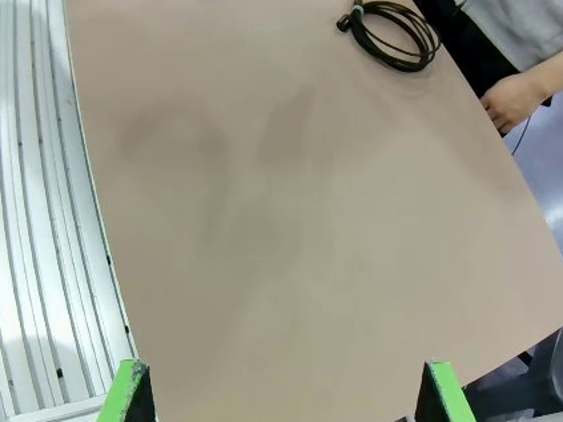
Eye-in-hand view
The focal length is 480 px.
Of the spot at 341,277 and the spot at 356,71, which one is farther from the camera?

The spot at 356,71.

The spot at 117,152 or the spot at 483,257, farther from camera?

The spot at 483,257.

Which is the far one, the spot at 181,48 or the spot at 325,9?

The spot at 325,9.

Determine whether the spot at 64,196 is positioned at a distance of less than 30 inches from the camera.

Yes.

